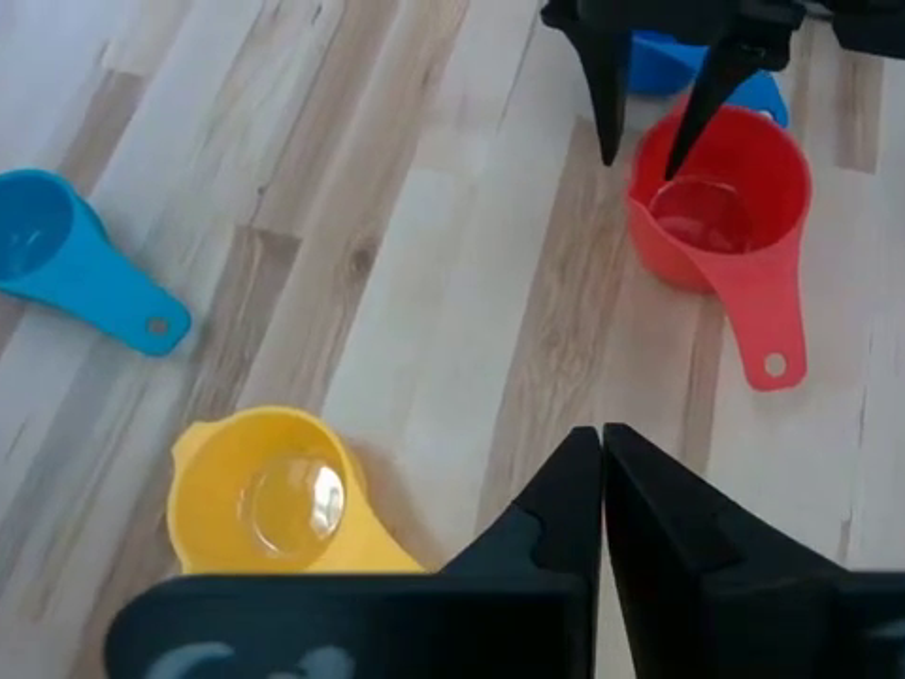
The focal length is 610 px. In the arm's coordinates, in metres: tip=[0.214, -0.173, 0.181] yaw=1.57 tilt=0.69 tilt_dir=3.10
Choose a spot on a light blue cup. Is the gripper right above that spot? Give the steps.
Light blue cup: at (29, 248)
Spot straight below the gripper: (552, 521)
Offset right in the image ≈ -0.288 m
Offset up in the image ≈ 0.144 m
Image right, in the arm's axes = (cos(yaw), sin(yaw)) = (cos(1.57), sin(1.57)) = (0.001, 1.000)
Image up, in the arm's axes = (-sin(yaw), cos(yaw)) = (-1.000, 0.001)
Move = offset right * image right + offset up * image up = -0.288 * (0.001, 1.000) + 0.144 * (-1.000, 0.001) = (-0.144, -0.288) m
Target = tip + move = (0.214, -0.173) + (-0.144, -0.288) = (0.070, -0.461) m
Distance to move = sqrt((-0.144)^2 + (-0.288)^2) = 0.322 m
Lined up (within 0.02 m)? 0.322 >= 0.02, so no
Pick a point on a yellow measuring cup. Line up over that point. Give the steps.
Yellow measuring cup: at (270, 515)
Spot straight below the gripper: (552, 521)
Offset right in the image ≈ -0.135 m
Offset up in the image ≈ 0.002 m
Image right, in the arm's axes = (cos(yaw), sin(yaw)) = (cos(1.57), sin(1.57)) = (0.001, 1.000)
Image up, in the arm's axes = (-sin(yaw), cos(yaw)) = (-1.000, 0.001)
Move = offset right * image right + offset up * image up = -0.135 * (0.001, 1.000) + 0.002 * (-1.000, 0.001) = (-0.002, -0.135) m
Target = tip + move = (0.214, -0.173) + (-0.002, -0.135) = (0.212, -0.308) m
Distance to move = sqrt((-0.002)^2 + (-0.135)^2) = 0.135 m
Lined up already (within 0.02 m)? 0.135 >= 0.02, so no
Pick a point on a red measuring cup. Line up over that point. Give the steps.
Red measuring cup: at (719, 217)
Spot straight below the gripper: (552, 521)
Offset right in the image ≈ 0.092 m
Offset up in the image ≈ 0.161 m
Image right, in the arm's axes = (cos(yaw), sin(yaw)) = (cos(1.57), sin(1.57)) = (0.001, 1.000)
Image up, in the arm's axes = (-sin(yaw), cos(yaw)) = (-1.000, 0.001)
Move = offset right * image right + offset up * image up = 0.092 * (0.001, 1.000) + 0.161 * (-1.000, 0.001) = (-0.161, 0.092) m
Target = tip + move = (0.214, -0.173) + (-0.161, 0.092) = (0.053, -0.081) m
Distance to move = sqrt((-0.161)^2 + 0.092^2) = 0.185 m
Lined up already (within 0.02 m)? 0.185 >= 0.02, so no
